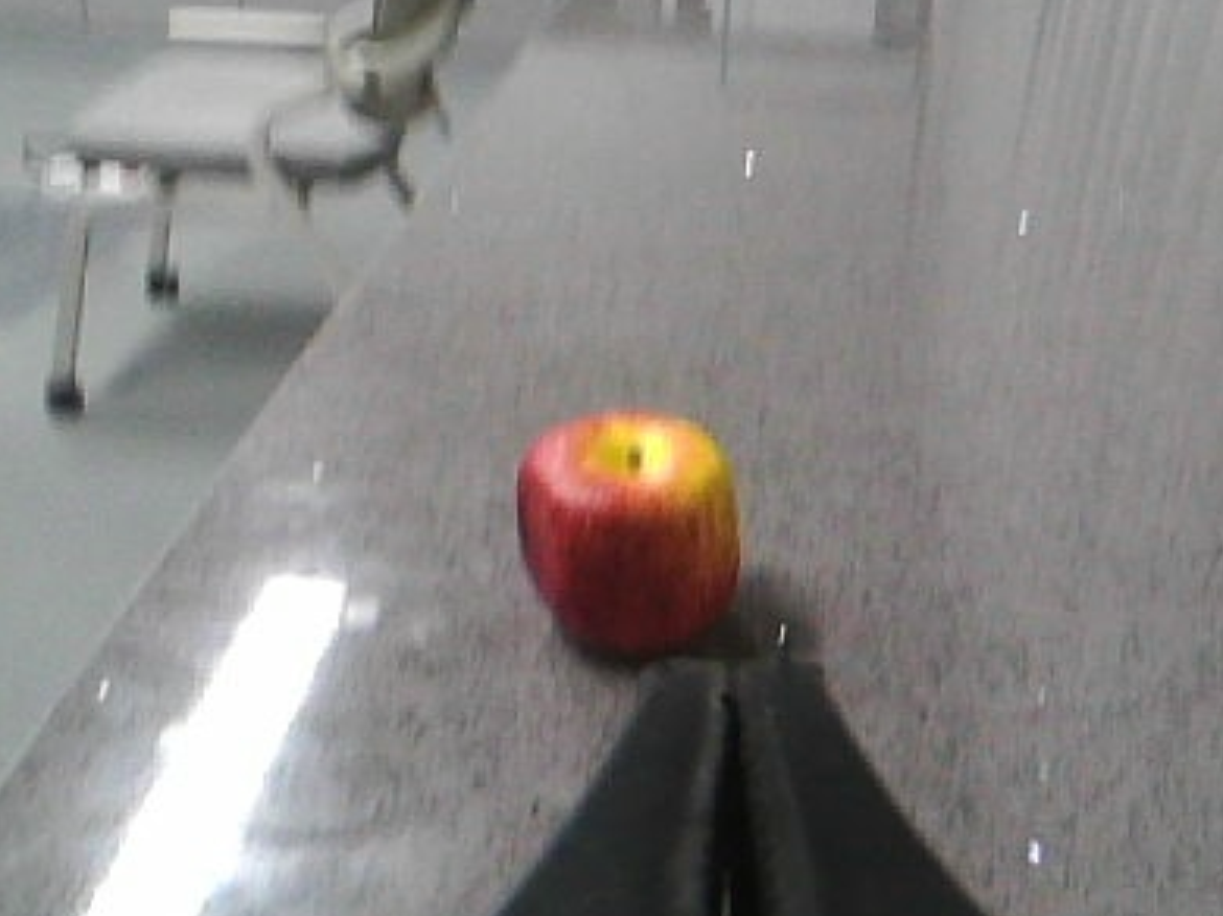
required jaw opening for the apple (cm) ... 6.8
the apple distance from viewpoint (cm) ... 46.6
